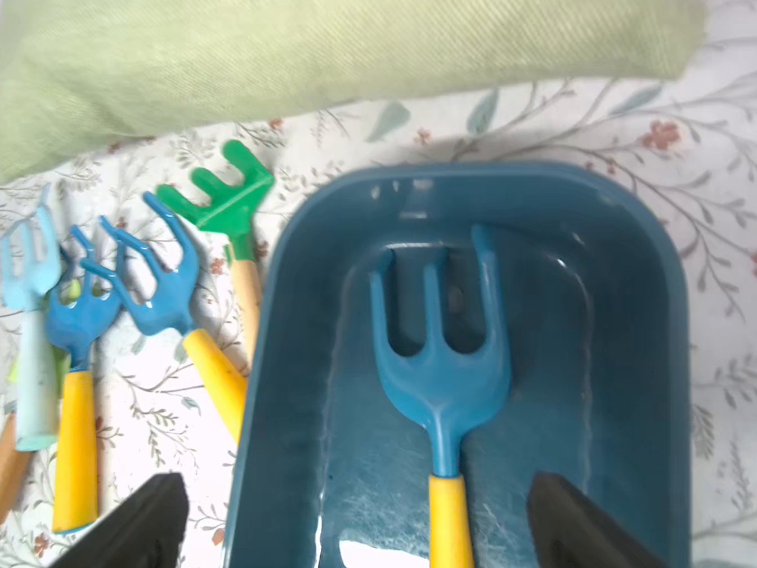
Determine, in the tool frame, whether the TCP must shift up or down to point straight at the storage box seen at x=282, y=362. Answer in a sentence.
To aim directly at the storage box seen at x=282, y=362, the end effector must shift, in its own frame, down.
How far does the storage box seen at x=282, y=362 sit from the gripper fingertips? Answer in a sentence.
The storage box seen at x=282, y=362 is 10.3 cm away.
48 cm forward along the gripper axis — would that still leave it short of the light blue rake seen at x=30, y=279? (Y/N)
N.
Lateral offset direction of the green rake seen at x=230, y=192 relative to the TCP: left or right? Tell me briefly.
Should be left.
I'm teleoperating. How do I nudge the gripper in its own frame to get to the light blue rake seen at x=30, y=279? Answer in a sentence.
Move 28.8 cm to the left, 5.7 cm down and 23.2 cm forward.
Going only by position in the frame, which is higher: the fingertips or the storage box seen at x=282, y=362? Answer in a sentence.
In the frame, the storage box seen at x=282, y=362 appears higher than the fingertips.
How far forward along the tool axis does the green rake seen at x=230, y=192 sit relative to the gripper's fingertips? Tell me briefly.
Roughly 20.8 cm ahead of the tips.
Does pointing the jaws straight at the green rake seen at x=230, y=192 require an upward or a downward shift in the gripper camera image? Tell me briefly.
Should be up.
